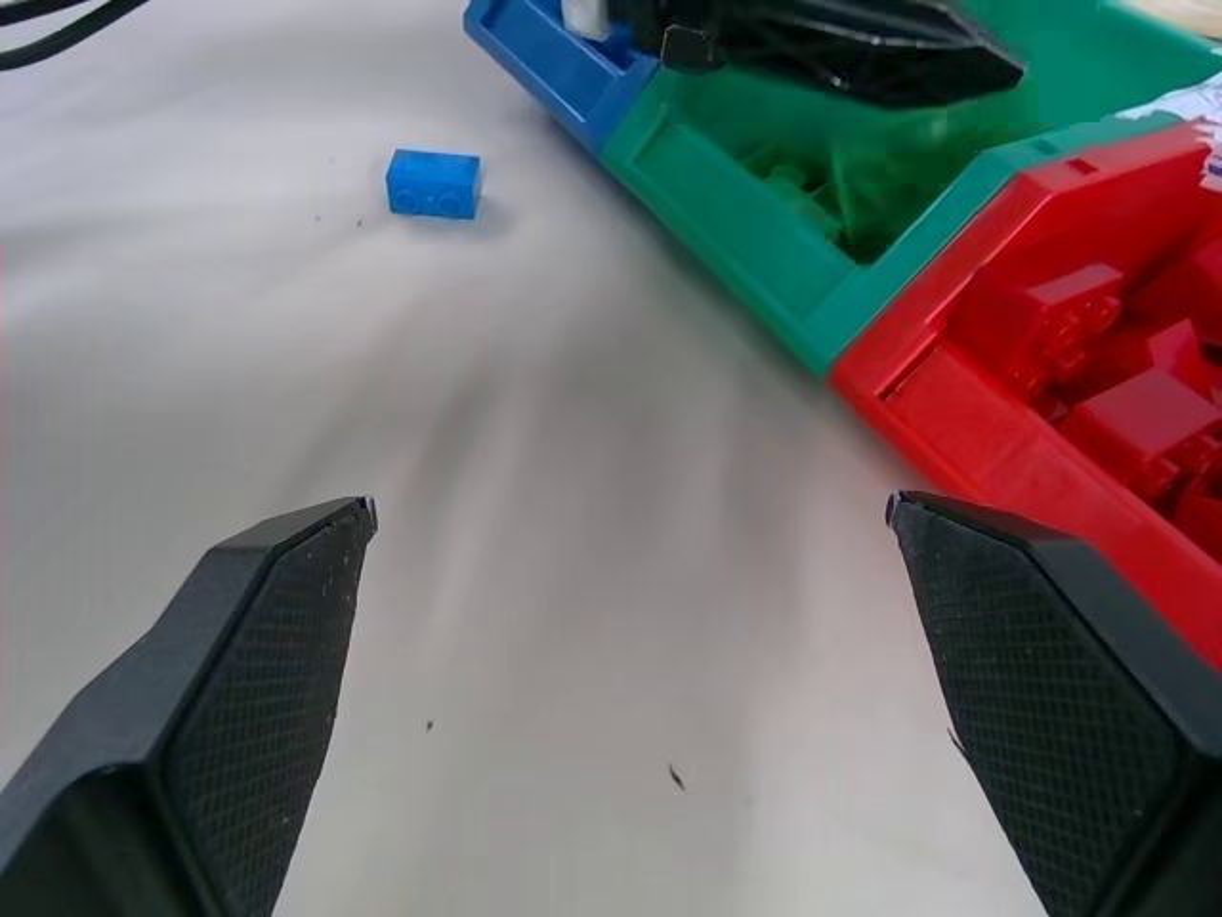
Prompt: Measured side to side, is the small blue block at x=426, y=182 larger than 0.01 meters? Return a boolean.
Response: True

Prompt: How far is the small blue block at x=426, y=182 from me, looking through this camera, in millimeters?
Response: 261

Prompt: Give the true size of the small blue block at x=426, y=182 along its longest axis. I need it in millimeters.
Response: 33

